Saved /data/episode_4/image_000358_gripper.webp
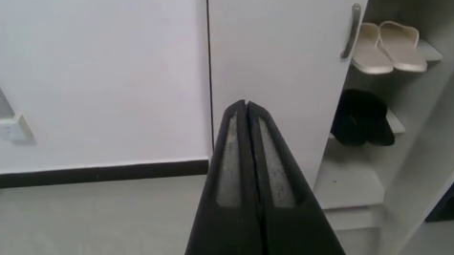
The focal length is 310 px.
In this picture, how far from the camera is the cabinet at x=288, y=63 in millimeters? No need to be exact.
557 millimeters
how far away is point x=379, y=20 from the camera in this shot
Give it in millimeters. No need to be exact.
840 millimeters
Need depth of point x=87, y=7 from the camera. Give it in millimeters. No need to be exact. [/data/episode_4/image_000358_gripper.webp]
739 millimeters
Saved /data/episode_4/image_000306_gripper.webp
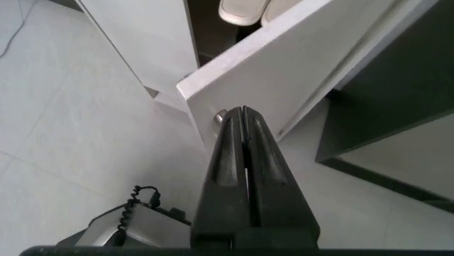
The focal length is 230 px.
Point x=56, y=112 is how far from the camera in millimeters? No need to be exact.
1043 millimeters
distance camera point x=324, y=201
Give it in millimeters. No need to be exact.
882 millimeters
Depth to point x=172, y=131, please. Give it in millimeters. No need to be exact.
977 millimeters
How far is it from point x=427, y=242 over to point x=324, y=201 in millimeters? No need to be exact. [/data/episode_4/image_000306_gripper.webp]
385 millimeters
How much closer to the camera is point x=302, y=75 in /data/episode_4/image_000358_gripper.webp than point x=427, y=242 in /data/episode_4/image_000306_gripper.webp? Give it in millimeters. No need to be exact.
257 millimeters
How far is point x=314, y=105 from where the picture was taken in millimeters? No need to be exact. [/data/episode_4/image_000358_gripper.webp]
630 millimeters
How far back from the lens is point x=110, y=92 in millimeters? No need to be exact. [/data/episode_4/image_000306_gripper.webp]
1054 millimeters
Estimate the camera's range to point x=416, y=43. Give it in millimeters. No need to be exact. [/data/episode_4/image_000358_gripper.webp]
687 millimeters
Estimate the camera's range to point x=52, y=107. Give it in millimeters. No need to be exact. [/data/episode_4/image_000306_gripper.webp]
1050 millimeters
